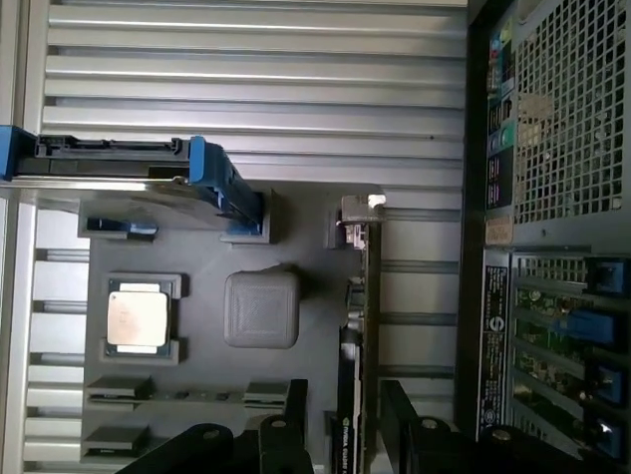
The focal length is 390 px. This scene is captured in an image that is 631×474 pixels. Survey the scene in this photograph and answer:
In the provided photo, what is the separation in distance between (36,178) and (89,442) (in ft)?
0.68

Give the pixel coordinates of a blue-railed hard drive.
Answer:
[116, 163]

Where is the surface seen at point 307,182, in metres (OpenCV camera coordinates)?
(-0.006, -0.042, 0.300)

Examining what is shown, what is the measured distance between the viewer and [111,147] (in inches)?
5.70

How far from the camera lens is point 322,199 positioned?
0.30 meters

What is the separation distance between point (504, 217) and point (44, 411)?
0.36 meters

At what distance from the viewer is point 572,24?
0.634 feet

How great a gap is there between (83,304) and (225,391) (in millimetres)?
128

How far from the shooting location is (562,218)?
0.19 m

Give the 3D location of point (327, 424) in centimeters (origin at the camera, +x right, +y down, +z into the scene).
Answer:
(0.9, 13.5, 27.9)

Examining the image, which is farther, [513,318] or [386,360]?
[386,360]

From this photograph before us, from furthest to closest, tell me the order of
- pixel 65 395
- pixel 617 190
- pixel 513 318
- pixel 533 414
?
pixel 65 395
pixel 513 318
pixel 533 414
pixel 617 190

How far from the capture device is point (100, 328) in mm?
286

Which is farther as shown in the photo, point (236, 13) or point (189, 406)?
point (236, 13)

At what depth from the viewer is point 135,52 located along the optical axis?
30.8cm

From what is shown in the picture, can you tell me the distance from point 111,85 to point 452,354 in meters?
0.34

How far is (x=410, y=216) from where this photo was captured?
0.30 meters

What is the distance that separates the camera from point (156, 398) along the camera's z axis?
26.5 cm
